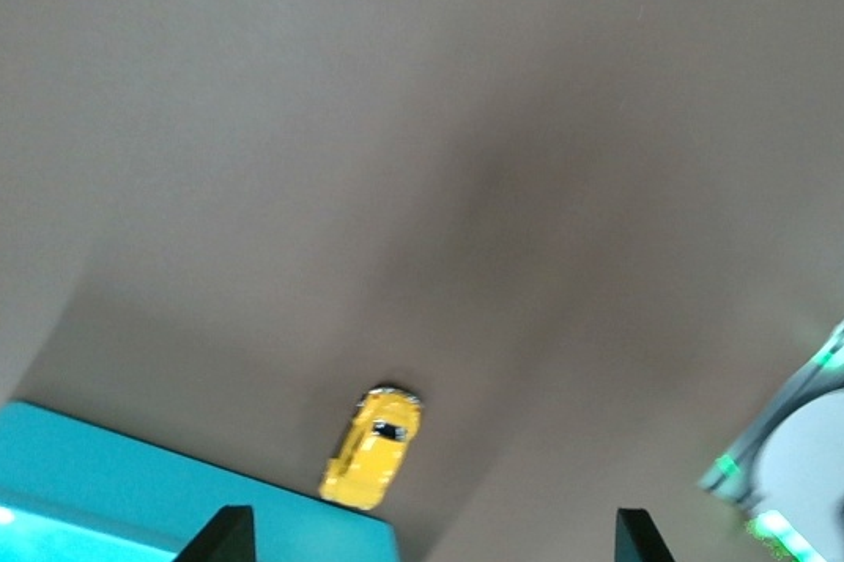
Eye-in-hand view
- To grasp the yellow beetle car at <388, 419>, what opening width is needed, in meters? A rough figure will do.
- Around 0.05 m, I'd say.
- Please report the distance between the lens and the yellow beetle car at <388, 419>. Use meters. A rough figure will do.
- 0.45 m.
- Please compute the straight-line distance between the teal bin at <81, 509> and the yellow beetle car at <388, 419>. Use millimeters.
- That's roughly 198 mm.
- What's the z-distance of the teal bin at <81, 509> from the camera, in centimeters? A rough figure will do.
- Approximately 37 cm.
